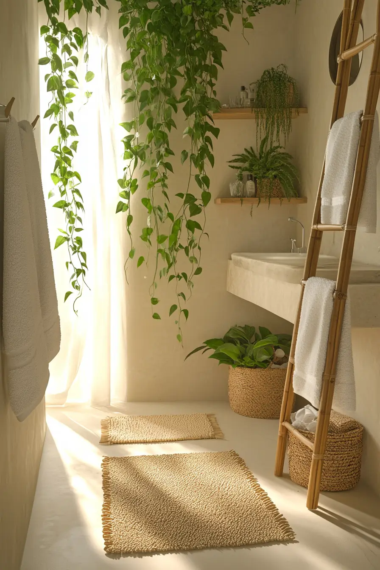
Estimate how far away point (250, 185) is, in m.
3.391
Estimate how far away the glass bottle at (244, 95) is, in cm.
334.0
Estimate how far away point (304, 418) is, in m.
2.428
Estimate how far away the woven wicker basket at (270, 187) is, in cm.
338.3
